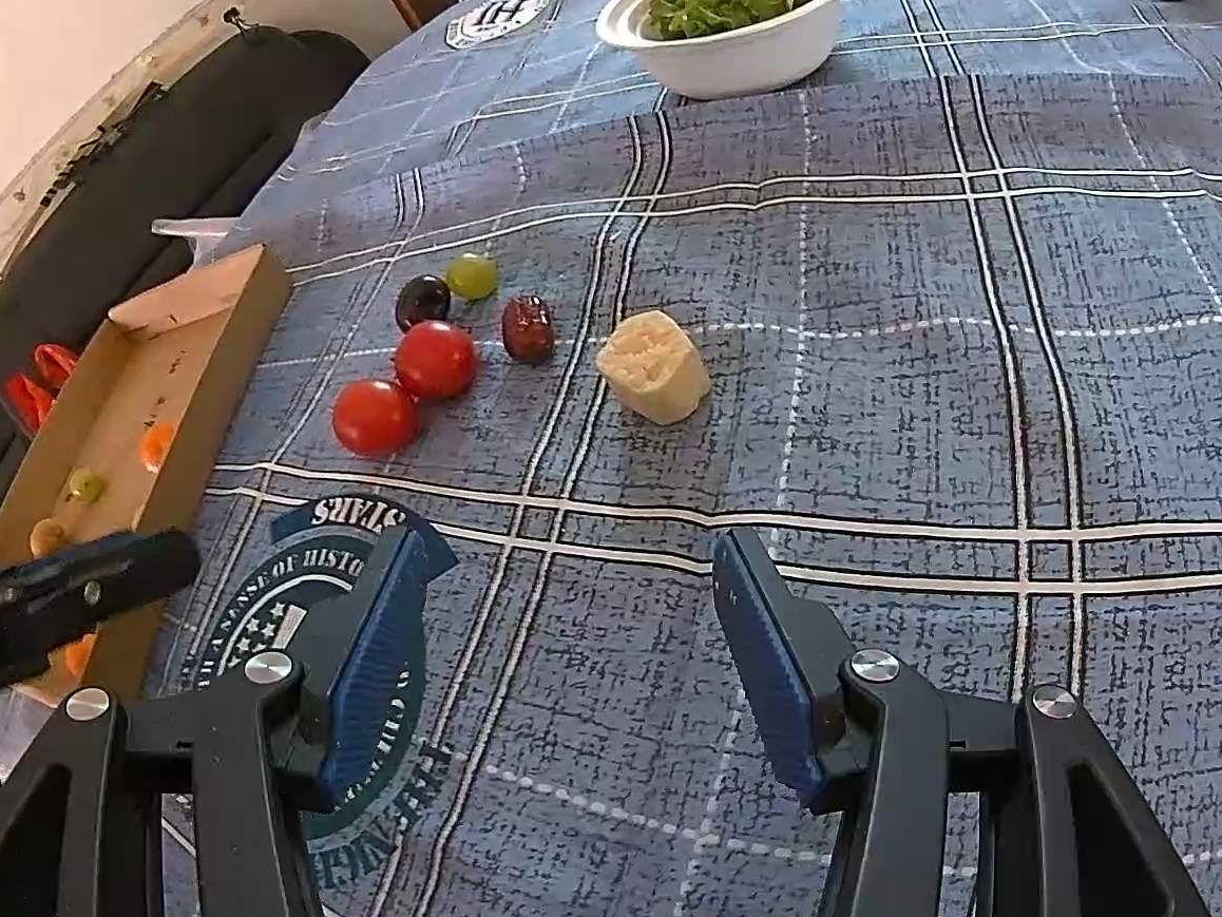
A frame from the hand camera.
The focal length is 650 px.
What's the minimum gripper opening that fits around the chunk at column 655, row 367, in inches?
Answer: 1.2
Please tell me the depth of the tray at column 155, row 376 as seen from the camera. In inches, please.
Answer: 16.1
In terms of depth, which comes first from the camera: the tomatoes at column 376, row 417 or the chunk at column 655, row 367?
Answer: chunk
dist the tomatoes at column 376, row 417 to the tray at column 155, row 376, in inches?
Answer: 11.0
